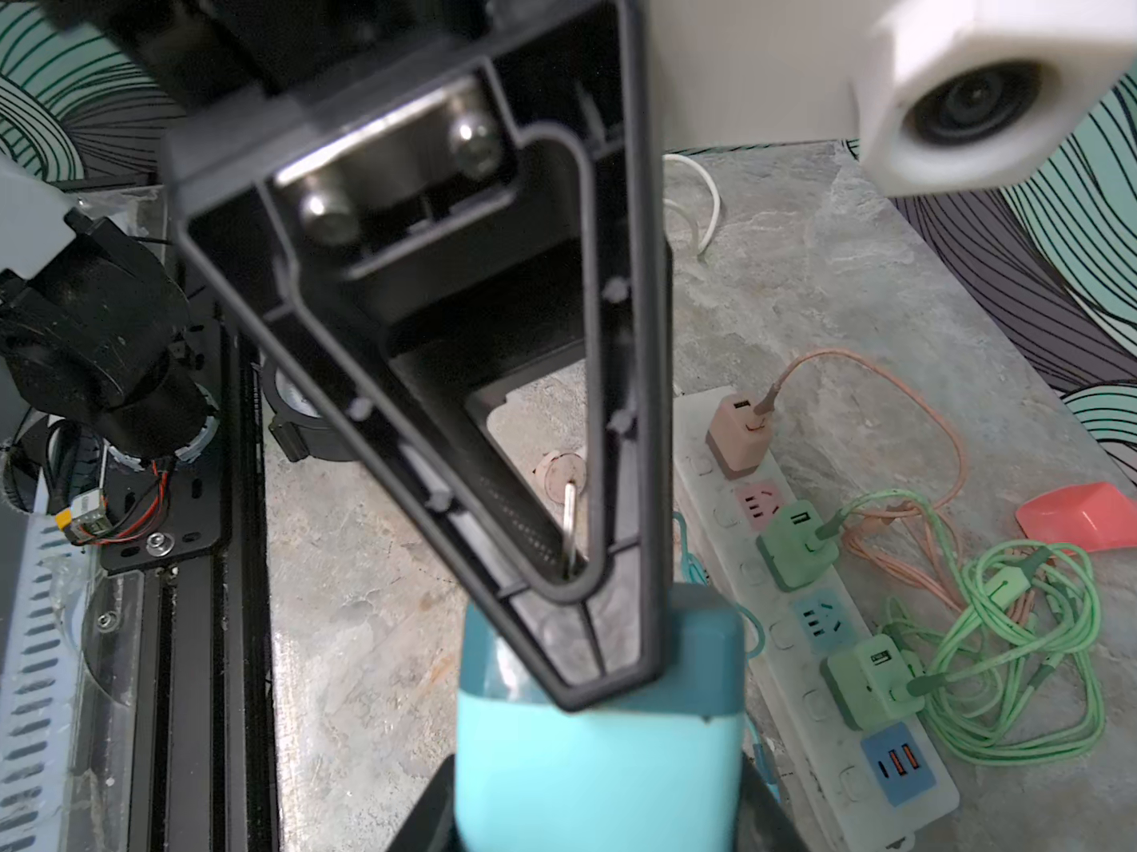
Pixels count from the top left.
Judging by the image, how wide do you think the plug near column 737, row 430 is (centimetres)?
Around 4.3 centimetres, I'd say.
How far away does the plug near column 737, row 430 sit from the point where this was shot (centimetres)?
That's 36.8 centimetres.
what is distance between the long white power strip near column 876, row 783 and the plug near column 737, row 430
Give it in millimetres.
It's about 213 millimetres.
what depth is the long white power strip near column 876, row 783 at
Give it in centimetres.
Looks like 31.2 centimetres.
